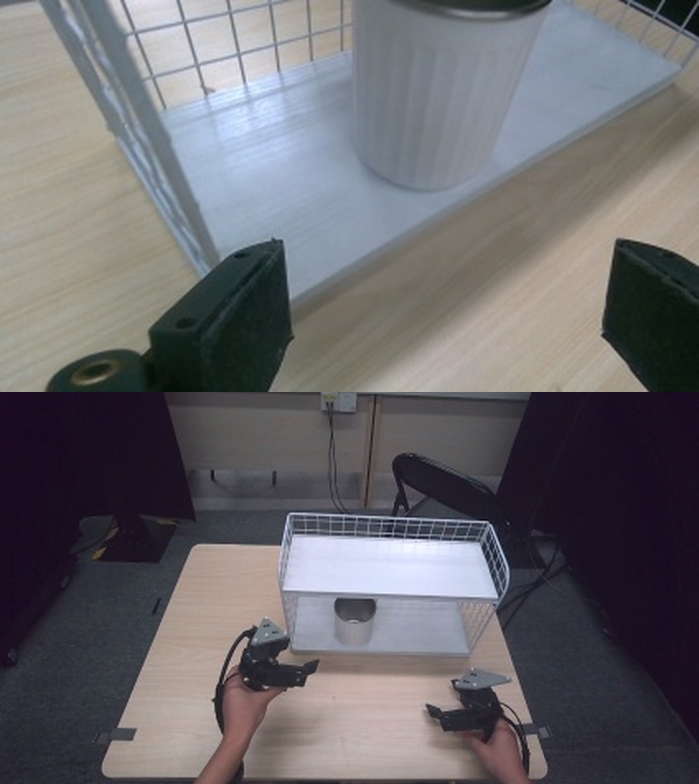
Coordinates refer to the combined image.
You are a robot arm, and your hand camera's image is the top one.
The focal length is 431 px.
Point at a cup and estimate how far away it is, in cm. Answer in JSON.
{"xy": [434, 90], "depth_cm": 17.9}
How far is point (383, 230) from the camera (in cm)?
21.9
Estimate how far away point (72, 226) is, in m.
0.216
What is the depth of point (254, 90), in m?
0.274
